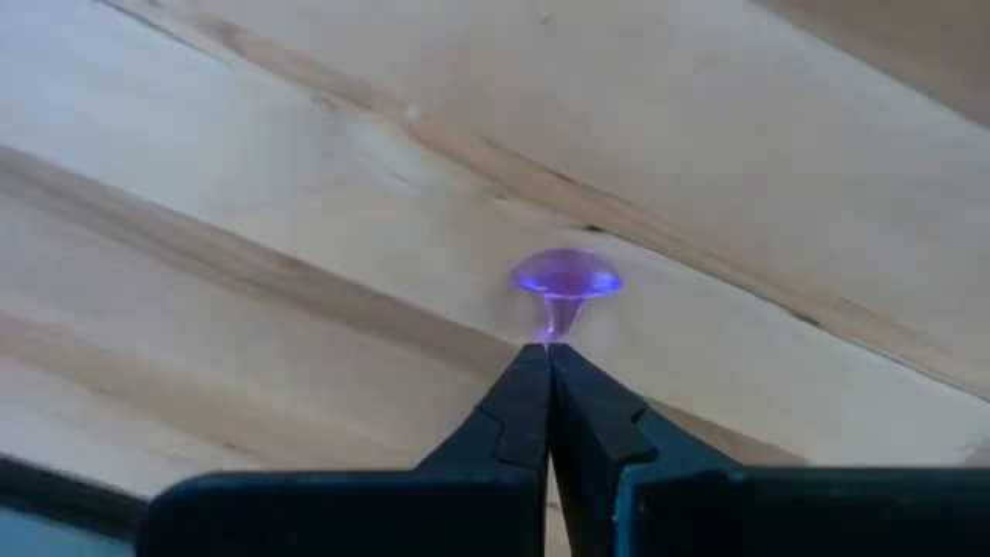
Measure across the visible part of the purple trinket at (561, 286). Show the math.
Actual size ≈ 1.8 cm
Endpoints: (533, 253), (580, 308)
Size in the image = √((580 - 533)² + (308 - 253)²) = 72 px
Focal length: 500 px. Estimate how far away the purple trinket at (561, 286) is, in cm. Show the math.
Distance = focal length × actual size / size in the image = 500 × 1.8 / 72 = 12.5 cm
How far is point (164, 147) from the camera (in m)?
0.11
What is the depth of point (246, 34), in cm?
9.9
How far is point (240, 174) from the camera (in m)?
0.11
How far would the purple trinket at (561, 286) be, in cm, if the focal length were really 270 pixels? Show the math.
Distance = focal length × actual size / size in the image = 270 × 1.8 / 72 = 6.8 cm
